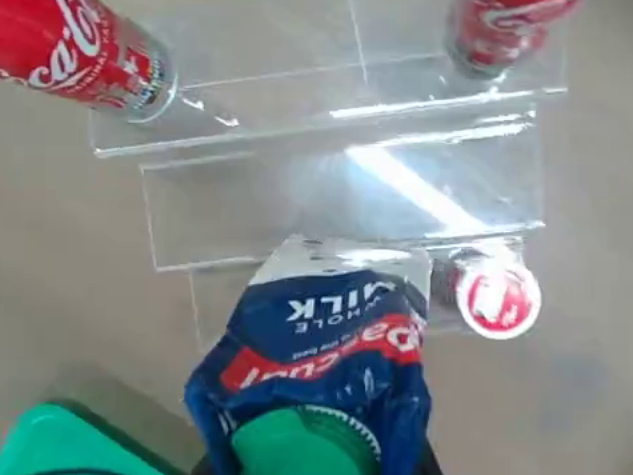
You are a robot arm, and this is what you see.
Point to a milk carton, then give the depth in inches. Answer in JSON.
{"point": [321, 350], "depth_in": 4.2}
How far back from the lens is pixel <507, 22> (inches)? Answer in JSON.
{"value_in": 8.1}
